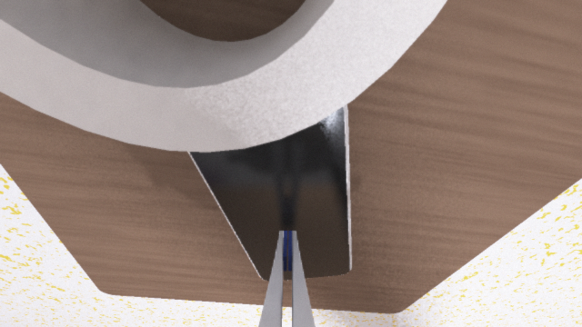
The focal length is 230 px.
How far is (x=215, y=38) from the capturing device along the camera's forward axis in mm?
84

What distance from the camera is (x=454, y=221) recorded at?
6.05 inches

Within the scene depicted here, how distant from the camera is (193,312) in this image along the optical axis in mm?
255

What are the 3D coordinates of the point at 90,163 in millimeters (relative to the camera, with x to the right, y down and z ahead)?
(-107, 0, 120)

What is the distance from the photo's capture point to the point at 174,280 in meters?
0.206

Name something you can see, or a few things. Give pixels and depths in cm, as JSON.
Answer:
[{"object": "phone", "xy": [288, 196], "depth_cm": 12.6}]

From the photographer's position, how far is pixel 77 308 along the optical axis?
0.247 metres

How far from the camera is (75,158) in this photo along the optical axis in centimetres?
11.8

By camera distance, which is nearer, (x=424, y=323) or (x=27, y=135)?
(x=27, y=135)

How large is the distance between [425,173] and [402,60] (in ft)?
0.219

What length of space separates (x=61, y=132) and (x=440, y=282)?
0.299 meters

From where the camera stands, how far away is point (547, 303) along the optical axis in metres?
0.247

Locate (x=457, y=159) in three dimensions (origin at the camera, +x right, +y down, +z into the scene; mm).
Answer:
(89, -2, 120)

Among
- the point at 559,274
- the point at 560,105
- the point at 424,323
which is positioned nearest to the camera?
the point at 560,105

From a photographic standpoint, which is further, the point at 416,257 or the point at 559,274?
the point at 559,274

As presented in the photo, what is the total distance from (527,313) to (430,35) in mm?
368

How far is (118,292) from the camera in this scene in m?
0.222

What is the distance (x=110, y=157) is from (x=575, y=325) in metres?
0.541
